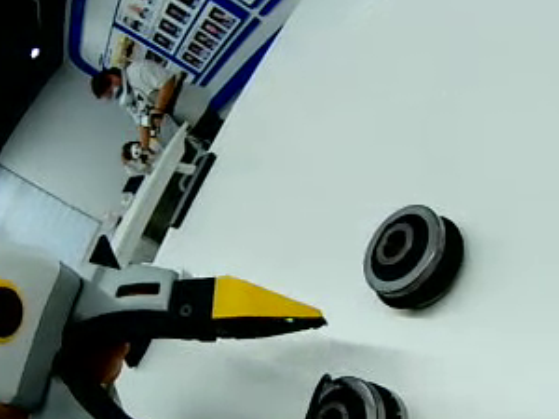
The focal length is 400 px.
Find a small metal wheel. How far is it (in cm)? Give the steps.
Location: (418, 248)
Opposite edges: (378, 293), (449, 222)
Apparent span = √((449 - 378)² + (293 - 222)²) = 100 px
Real span ≈ 4.0 cm
Distance = focal length · real span / apparent span = 400 · 4.0 / 100 = 16.0 cm
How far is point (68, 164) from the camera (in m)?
3.624
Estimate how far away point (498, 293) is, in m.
0.131
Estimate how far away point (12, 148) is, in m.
3.325
